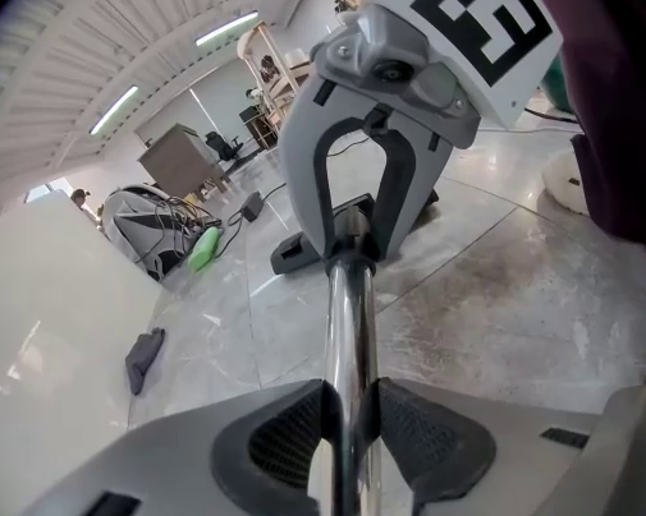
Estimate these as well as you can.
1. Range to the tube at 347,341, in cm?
Approximately 11.1 cm
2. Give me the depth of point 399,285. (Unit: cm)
Approximately 19.8 cm
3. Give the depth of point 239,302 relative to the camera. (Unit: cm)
Approximately 32.0 cm
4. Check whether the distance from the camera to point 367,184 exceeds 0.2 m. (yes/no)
Yes
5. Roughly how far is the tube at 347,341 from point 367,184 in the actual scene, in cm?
Approximately 37.4 cm
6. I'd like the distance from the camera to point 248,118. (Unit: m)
Approximately 3.705 m
